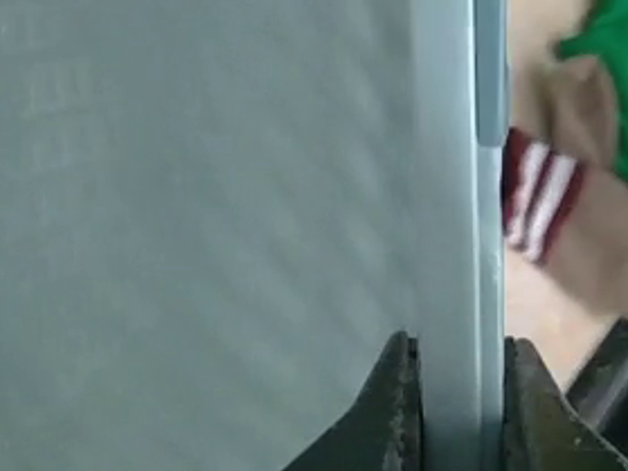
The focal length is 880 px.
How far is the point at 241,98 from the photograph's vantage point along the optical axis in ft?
0.950

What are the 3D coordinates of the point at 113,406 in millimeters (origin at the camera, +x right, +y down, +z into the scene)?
(-64, 56, 302)

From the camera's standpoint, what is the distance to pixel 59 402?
30.4 cm

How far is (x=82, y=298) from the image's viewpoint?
296mm

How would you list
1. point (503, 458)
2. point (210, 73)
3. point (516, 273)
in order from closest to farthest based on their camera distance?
1. point (503, 458)
2. point (210, 73)
3. point (516, 273)

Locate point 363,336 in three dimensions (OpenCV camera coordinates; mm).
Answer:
(18, 35, 308)

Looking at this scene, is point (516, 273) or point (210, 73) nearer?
point (210, 73)

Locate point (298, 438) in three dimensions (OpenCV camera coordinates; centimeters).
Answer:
(-0.5, 6.8, 30.0)

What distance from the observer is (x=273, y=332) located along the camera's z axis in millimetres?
300

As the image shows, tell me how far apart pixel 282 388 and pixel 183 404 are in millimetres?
32

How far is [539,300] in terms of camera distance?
522 mm

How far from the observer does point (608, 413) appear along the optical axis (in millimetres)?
540

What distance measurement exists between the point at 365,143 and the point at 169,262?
7.5 centimetres

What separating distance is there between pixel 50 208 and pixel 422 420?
205 mm

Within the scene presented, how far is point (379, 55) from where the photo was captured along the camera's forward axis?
292 millimetres

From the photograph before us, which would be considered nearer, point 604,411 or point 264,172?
point 264,172

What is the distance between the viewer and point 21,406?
0.306 metres

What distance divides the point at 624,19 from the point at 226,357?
1.303ft

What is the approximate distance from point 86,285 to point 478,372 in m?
0.206

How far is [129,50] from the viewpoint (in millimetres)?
284

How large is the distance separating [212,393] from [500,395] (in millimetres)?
196

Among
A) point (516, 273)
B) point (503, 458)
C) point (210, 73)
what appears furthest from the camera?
point (516, 273)

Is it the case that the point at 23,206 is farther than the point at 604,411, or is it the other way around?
the point at 604,411
